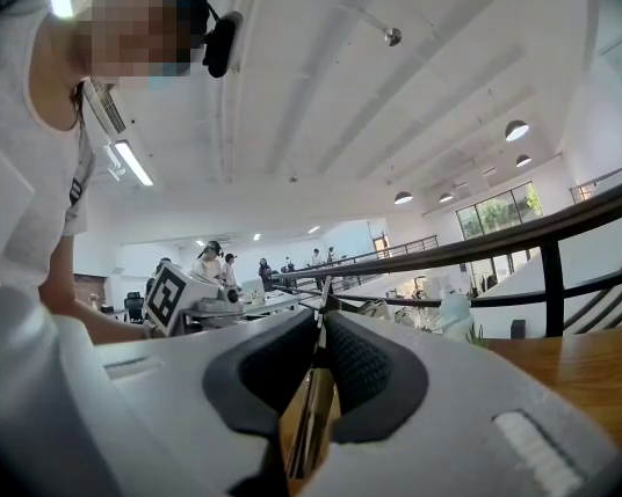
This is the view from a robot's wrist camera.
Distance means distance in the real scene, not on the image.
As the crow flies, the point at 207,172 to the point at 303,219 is 2.5 meters.
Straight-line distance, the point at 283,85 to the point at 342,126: 1.5 meters.
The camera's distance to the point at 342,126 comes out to 2.9 meters.
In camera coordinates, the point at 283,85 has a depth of 1.9 meters.
